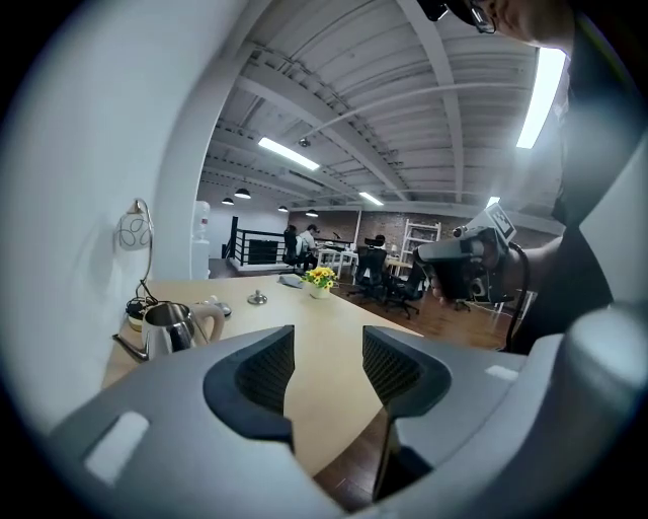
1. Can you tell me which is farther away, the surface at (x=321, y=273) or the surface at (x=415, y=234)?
Of the surface at (x=321, y=273) and the surface at (x=415, y=234), the more distant from the viewpoint is the surface at (x=415, y=234).
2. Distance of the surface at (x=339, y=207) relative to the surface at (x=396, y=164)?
The actual distance between the surface at (x=396, y=164) and the surface at (x=339, y=207) is close to 2.40 metres.
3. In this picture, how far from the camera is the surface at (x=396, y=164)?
By my estimate, the surface at (x=396, y=164) is 2.87 metres from the camera.
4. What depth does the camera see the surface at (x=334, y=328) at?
The surface at (x=334, y=328) appears at a camera distance of 0.57 metres.
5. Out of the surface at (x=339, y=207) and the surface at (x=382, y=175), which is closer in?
Between the surface at (x=339, y=207) and the surface at (x=382, y=175), the lens is nearest to the surface at (x=382, y=175).
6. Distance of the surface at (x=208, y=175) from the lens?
In this image, the depth of the surface at (x=208, y=175) is roughly 4.01 metres.
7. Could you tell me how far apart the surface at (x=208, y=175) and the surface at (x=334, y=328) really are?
The straight-line distance between the surface at (x=208, y=175) and the surface at (x=334, y=328) is 6.05 metres.
